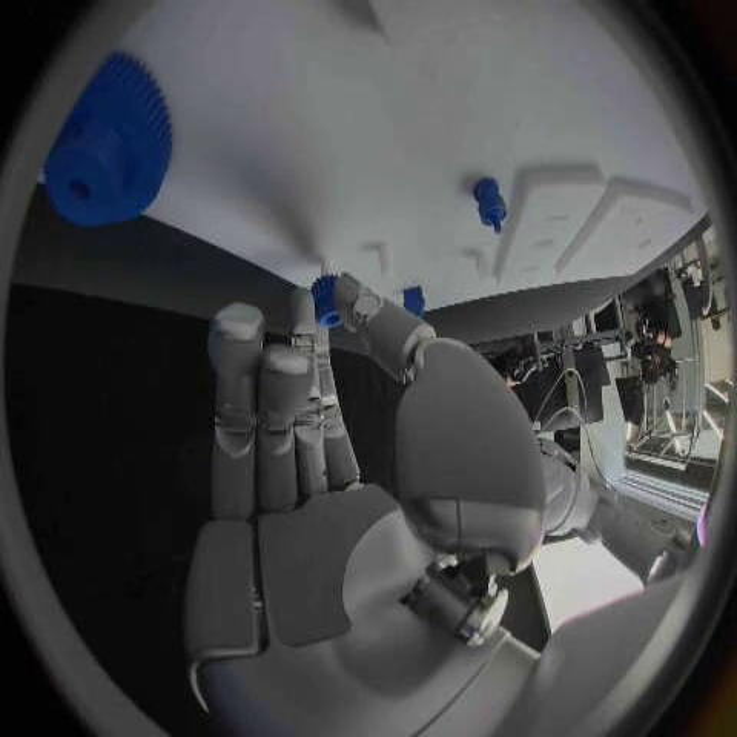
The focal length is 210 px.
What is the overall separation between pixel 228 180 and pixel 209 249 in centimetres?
5.8

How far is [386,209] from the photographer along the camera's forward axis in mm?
98

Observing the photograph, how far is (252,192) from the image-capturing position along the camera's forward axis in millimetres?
74

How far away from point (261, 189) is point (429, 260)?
12.3cm

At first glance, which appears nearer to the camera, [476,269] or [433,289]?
[476,269]

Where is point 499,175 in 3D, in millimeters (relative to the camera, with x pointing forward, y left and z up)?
(71, -66, 75)

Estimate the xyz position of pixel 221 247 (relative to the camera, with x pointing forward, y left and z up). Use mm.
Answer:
(106, 91, 62)

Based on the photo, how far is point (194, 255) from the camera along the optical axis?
10.4 cm

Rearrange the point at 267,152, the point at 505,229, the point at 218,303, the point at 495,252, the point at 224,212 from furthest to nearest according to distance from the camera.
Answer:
the point at 218,303
the point at 495,252
the point at 505,229
the point at 224,212
the point at 267,152

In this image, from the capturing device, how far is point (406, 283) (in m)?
0.187

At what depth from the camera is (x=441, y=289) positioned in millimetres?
202

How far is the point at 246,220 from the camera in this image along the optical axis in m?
0.088

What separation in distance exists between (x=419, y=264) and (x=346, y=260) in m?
0.059

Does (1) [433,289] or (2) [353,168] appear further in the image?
(1) [433,289]

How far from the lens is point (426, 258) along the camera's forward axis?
146 mm

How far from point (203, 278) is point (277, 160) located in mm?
116

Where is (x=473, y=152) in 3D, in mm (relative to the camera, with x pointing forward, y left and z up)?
(62, -47, 74)

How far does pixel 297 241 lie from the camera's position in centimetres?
11.5

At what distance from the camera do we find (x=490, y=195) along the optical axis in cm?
7.5

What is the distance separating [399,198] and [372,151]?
0.096ft

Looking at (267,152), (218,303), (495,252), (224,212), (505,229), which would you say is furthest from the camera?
(218,303)

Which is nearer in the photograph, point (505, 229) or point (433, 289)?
point (505, 229)
